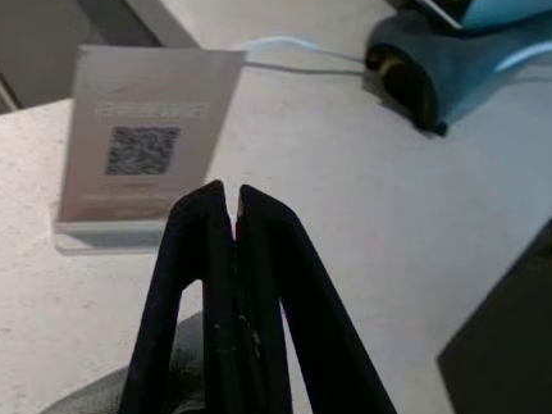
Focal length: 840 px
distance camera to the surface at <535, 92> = 81 centimetres
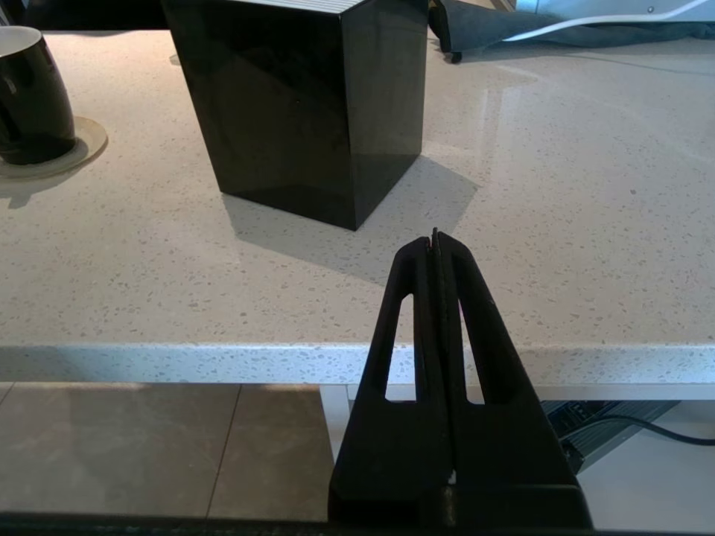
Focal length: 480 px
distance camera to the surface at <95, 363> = 30 centimetres
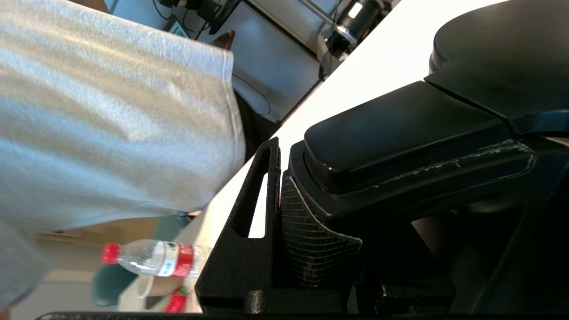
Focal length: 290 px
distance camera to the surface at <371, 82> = 44 centimetres
